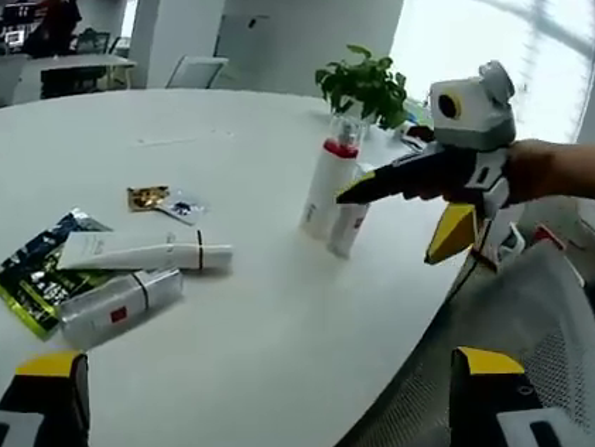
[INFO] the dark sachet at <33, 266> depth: 0.216 m
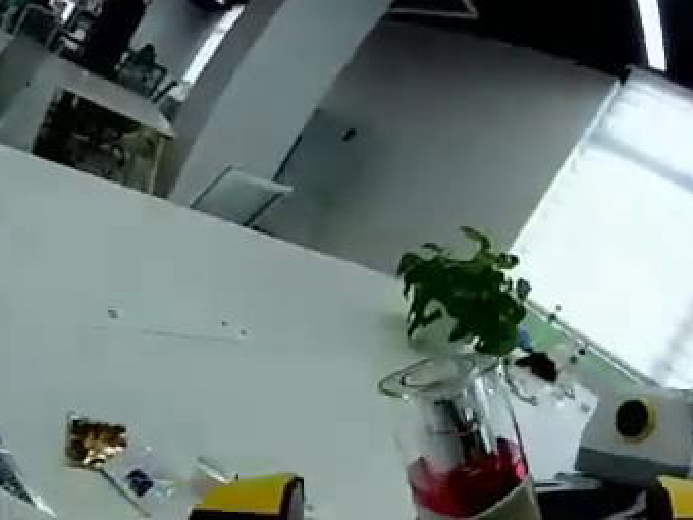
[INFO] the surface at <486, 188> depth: 2.776 m
